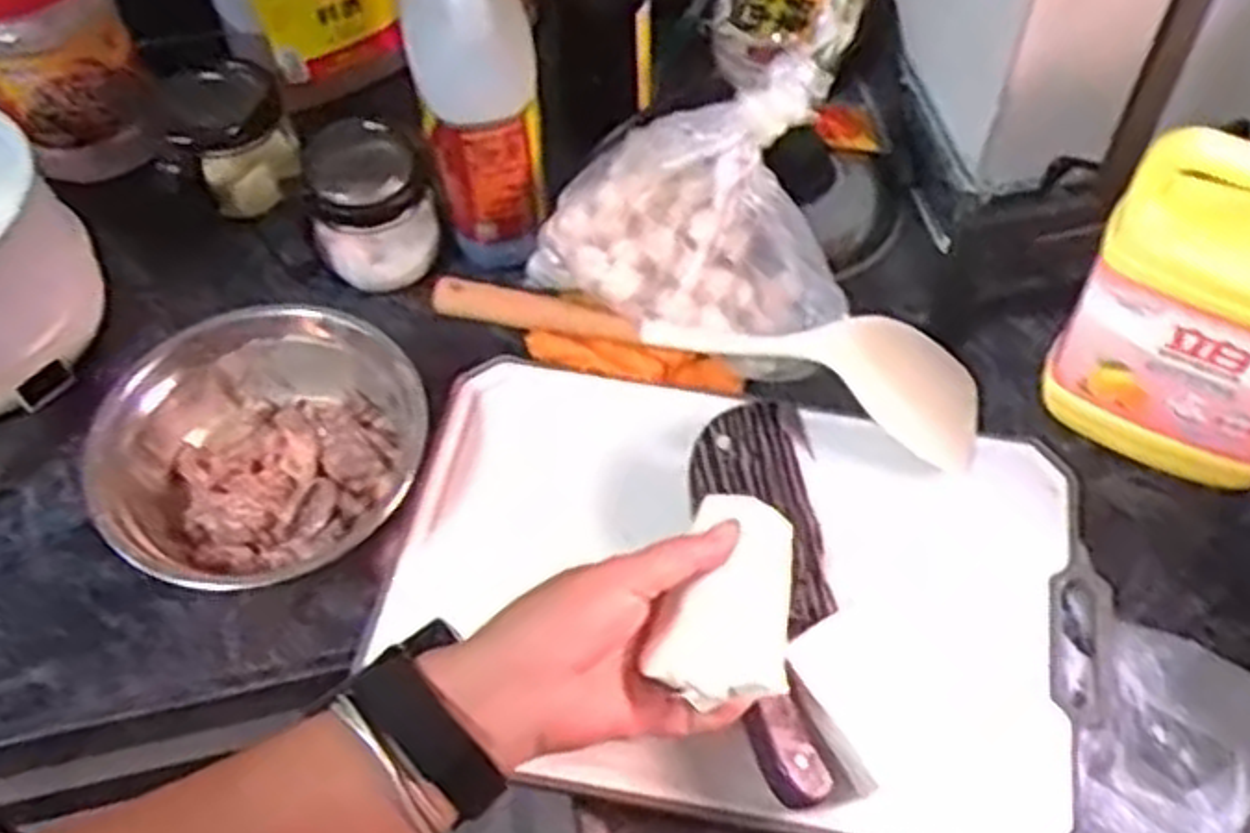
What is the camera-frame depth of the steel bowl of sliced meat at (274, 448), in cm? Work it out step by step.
Opposite edges: (81, 448), (424, 448)
Real size parallel to the image plane ≈ 19.2 cm
Size in pixels = 424 − 81 = 343 px
Focal length ≈ 1170 px
Distance from the camera = focal length × real size / size in pixels = 1170 × 19.2 / 343 = 65.5 cm
